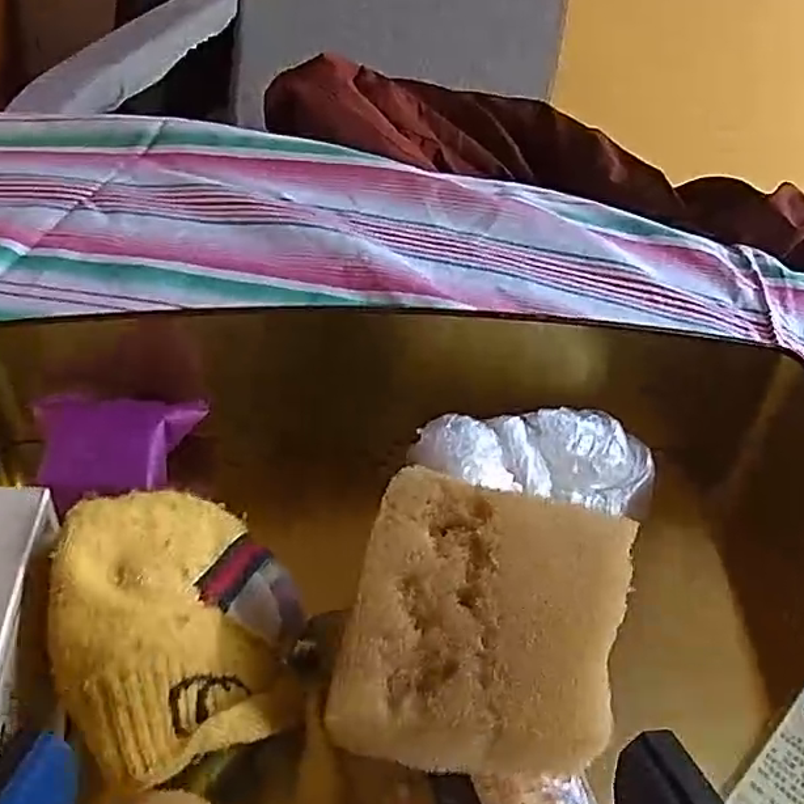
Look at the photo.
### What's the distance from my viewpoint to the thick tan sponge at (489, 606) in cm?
16.8

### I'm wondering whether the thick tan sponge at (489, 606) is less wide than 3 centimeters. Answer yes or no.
no

